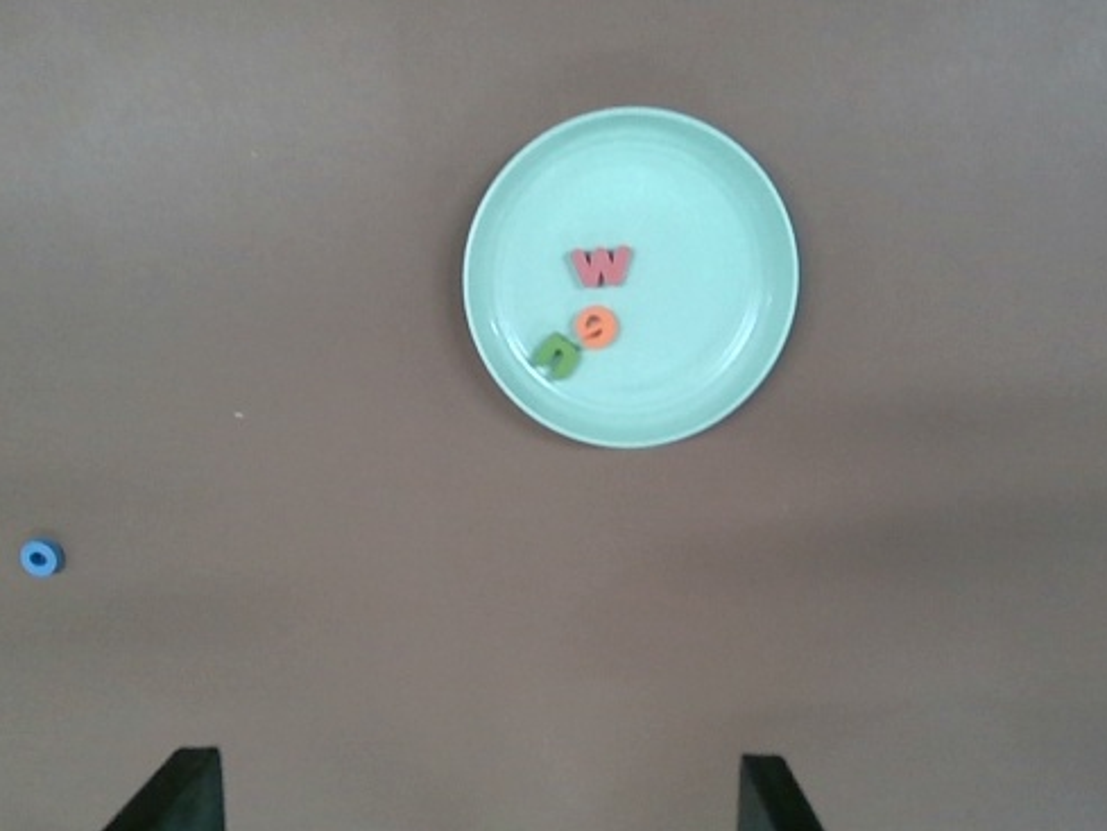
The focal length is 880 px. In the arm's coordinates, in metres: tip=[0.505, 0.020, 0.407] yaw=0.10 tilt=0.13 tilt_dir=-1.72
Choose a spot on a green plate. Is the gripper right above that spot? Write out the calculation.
Green plate: at (723, 202)
Going straight down, the gripper lands at: (542, 400)
Error right in the picture ≈ 0.109 m
Error up in the picture ≈ 0.118 m
Picture right, in the arm's axes = (cos(yaw), sin(yaw)) = (cos(0.10), sin(0.10)) = (0.995, 0.100)
Picture up, in the arm's axes = (-sin(yaw), cos(yaw)) = (-0.100, 0.995)
Move = error right × picture right + error up × picture up = 0.109 × (0.995, 0.100) + 0.118 × (-0.100, 0.995) = (0.097, 0.128) m
New position = tip + move = (0.505, 0.020) + (0.097, 0.128) = (0.602, 0.148) m
Distance to move = √(0.097² + 0.128²) = 0.161 m
Lined up (within 0.02 m)? 0.161 ≥ 0.02, so no
